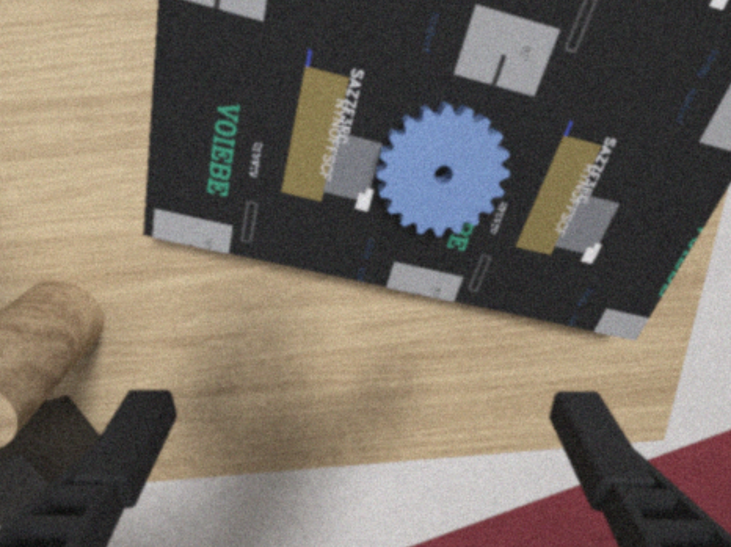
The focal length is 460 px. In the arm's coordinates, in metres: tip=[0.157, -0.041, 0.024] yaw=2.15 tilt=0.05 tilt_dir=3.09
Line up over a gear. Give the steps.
Gear: at (432, 151)
Where the gripper would land: (356, 225)
Error right in the image ≈ 0.030 m
Error up in the image ≈ 0.034 m
Image right, in the arm's axes = (cos(yaw), sin(yaw)) = (cos(2.15), sin(2.15)) = (-0.547, 0.837)
Image up, in the arm's axes = (-sin(yaw), cos(yaw)) = (-0.837, -0.547)
Move = error right × image right + error up × image up = 0.030 × (-0.547, 0.837) + 0.034 × (-0.837, -0.547) = (-0.045, 0.007) m
Target = tip + move = (0.157, -0.041) + (-0.045, 0.007) = (0.112, -0.034) m
Distance to move = √((-0.045)² + 0.007²) = 0.046 m
Lined up to begin with (within 0.02 m)? 0.046 ≥ 0.02, so no
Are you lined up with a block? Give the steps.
Block: at (25, 460)
Where the gripper would land: (356, 225)
Error right in the image ≈ -0.162 m
Error up in the image ≈ -0.113 m
Image right, in the arm's axes = (cos(yaw), sin(yaw)) = (cos(2.15), sin(2.15)) = (-0.547, 0.837)
Image up, in the arm's axes = (-sin(yaw), cos(yaw)) = (-0.837, -0.547)
Move = error right × image right + error up × image up = -0.162 × (-0.547, 0.837) + (-0.113) × (-0.837, -0.547) = (0.183, -0.074) m
Target = tip + move = (0.157, -0.041) + (0.183, -0.074) = (0.340, -0.115) m
Distance to move = √(0.183² + (-0.074)²) = 0.197 m
Lined up (within 0.02 m)? 0.197 ≥ 0.02, so no
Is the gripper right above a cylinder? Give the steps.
Cylinder: at (5, 369)
Where the gripper would land: (356, 225)
Error right in the image ≈ -0.136 m
Error up in the image ≈ -0.042 m
Image right, in the arm's axes = (cos(yaw), sin(yaw)) = (cos(2.15), sin(2.15)) = (-0.547, 0.837)
Image up, in the arm's axes = (-sin(yaw), cos(yaw)) = (-0.837, -0.547)
Move = error right × image right + error up × image up = -0.136 × (-0.547, 0.837) + (-0.042) × (-0.837, -0.547) = (0.110, -0.091) m
Target = tip + move = (0.157, -0.041) + (0.110, -0.091) = (0.267, -0.132) m
Distance to move = √(0.110² + (-0.091)²) = 0.143 m
Lined up (within 0.02 m)? 0.143 ≥ 0.02, so no
